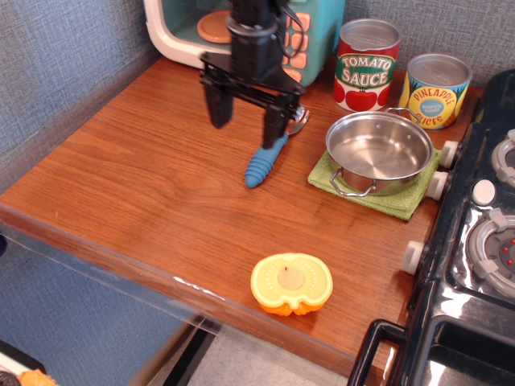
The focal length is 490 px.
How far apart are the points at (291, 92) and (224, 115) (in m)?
0.088
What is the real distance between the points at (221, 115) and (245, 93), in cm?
4.1
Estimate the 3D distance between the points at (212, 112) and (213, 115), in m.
0.003
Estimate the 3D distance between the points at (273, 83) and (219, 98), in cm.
6.0
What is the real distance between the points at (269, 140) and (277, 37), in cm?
8.7
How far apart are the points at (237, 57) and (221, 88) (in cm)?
4.2
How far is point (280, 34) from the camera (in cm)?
39.9
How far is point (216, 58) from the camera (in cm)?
42.3
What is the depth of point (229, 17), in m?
0.381
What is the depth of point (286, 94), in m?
0.408
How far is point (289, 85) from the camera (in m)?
0.398
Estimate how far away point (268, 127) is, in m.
0.420
